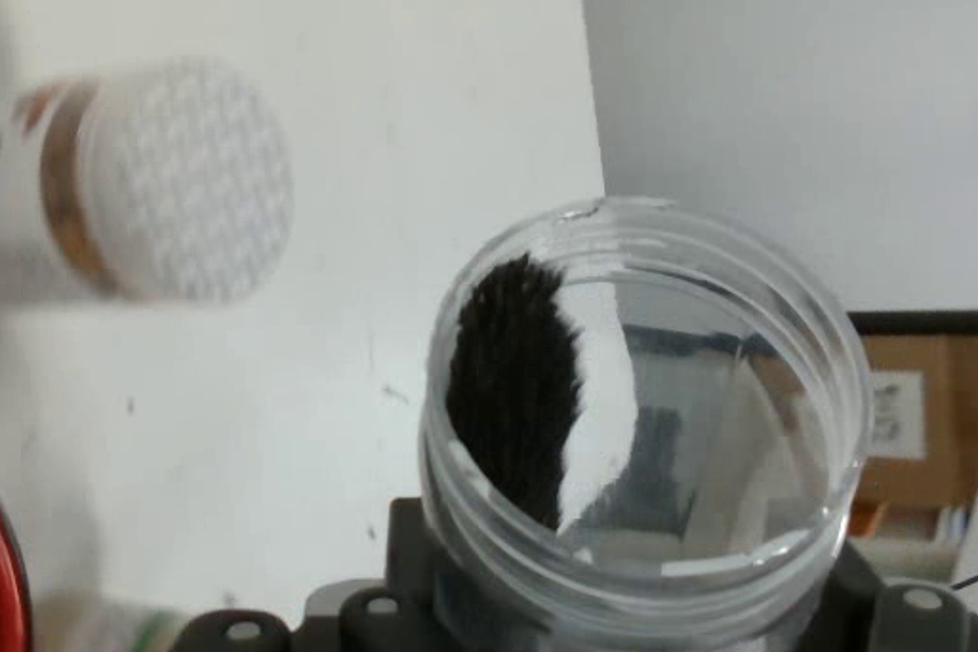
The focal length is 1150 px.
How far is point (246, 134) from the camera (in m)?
0.316
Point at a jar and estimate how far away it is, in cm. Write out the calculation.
Pixel: (140, 183)
Edges: (75, 80), (78, 300)
Apparent span = sqrt((78 - 75)^2 + (300 - 80)^2) = 220 px
Physical span: about 5.7 cm
Distance from the camera = focal length * physical span / apparent span = 1150 * 5.7 / 220 = 29.8 cm
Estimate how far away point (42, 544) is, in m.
0.409
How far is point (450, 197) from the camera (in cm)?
61.4
